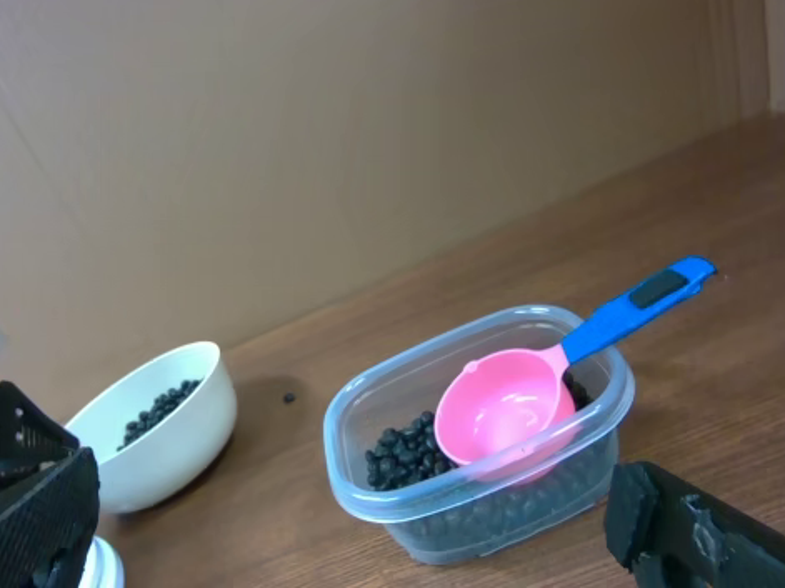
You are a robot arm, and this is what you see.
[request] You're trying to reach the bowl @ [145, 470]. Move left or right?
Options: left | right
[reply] left
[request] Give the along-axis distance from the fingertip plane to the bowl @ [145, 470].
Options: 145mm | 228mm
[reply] 228mm
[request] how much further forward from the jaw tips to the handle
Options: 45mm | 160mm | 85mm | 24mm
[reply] 160mm
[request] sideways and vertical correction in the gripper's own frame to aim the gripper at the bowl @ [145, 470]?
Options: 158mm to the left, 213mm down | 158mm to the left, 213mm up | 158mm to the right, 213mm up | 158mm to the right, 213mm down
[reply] 158mm to the left, 213mm down
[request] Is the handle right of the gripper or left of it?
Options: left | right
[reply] right
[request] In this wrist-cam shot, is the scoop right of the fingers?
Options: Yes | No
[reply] Yes
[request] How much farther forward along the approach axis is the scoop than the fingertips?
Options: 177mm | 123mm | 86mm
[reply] 177mm
